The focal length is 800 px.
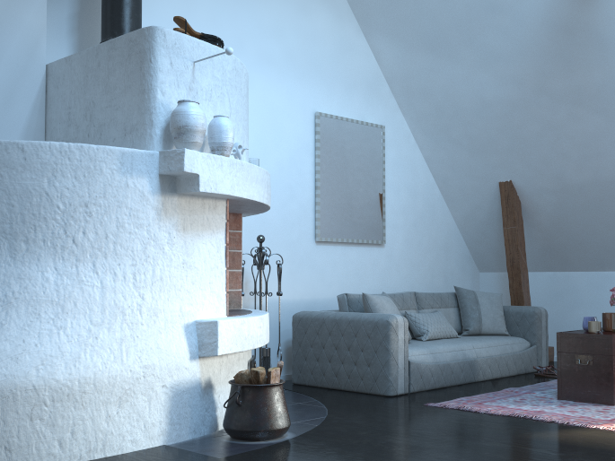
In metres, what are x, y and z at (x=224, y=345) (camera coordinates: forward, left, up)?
(4.55, 0.47, -0.66)

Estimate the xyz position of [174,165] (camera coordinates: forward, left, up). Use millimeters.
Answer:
(4348, 722, 354)

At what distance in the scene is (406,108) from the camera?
816cm

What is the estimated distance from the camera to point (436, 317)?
711 centimetres

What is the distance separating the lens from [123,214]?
426cm

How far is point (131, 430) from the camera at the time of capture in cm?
411

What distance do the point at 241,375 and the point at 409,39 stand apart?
430cm

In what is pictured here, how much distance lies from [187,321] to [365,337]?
197 cm

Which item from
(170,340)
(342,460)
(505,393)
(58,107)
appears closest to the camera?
(342,460)

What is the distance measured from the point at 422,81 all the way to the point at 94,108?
390cm

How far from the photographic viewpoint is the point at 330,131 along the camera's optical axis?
741 cm

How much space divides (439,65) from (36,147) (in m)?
4.53

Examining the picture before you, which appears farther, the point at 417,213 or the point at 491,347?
the point at 417,213

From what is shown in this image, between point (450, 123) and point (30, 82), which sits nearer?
point (30, 82)

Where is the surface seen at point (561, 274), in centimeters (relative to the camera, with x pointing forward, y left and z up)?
(840, -270, -47)

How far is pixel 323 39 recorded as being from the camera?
24.4ft

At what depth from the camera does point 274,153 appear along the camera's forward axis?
694cm

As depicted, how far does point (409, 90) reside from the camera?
798 centimetres

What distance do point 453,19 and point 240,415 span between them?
438 centimetres

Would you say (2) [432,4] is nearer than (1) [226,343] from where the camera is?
No

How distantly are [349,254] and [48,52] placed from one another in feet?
10.9

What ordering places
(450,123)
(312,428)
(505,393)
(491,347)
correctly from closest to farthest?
1. (312,428)
2. (505,393)
3. (491,347)
4. (450,123)

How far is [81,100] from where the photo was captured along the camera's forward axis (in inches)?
195
